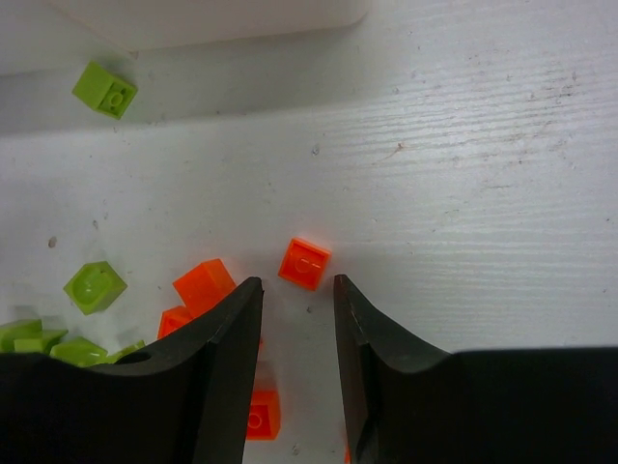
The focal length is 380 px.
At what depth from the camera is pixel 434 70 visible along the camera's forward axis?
0.14 m

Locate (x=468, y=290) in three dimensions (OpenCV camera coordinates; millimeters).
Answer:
(60, 21, 143)

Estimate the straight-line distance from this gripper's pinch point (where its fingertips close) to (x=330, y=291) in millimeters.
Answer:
14

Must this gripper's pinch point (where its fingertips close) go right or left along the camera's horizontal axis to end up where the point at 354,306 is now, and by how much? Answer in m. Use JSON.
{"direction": "right", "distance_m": 0.017}

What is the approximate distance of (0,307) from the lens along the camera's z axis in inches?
7.13

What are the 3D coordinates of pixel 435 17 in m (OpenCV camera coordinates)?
(0.046, -0.081, 0.140)

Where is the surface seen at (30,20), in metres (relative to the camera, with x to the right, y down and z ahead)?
(-0.092, -0.070, 0.124)

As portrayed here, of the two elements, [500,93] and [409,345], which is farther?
[500,93]

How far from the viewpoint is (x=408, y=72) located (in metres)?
0.14

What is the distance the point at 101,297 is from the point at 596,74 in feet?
0.68

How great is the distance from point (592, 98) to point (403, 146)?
0.07 meters

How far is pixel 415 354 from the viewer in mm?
74

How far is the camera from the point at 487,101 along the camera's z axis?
13.9 centimetres

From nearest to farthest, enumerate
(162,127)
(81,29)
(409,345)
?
(409,345)
(81,29)
(162,127)

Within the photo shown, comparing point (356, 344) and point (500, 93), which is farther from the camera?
point (500, 93)

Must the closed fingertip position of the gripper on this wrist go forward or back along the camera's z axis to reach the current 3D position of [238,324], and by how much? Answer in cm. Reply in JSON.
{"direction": "back", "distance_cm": 4.9}

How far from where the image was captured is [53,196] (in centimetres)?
17.3

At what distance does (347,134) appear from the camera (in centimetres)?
14.8

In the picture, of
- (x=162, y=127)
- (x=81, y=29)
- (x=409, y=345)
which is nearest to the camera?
(x=409, y=345)

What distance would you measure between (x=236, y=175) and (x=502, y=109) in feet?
0.34

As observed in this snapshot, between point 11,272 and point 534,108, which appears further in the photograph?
point 11,272

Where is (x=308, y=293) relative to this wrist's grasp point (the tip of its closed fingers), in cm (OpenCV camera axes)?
(0.4, 0.4, 0.5)

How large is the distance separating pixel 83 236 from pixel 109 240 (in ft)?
0.04

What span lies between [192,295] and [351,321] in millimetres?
75

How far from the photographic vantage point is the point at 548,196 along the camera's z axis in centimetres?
13.7

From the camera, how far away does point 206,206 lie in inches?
6.30

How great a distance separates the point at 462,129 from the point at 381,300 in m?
0.07
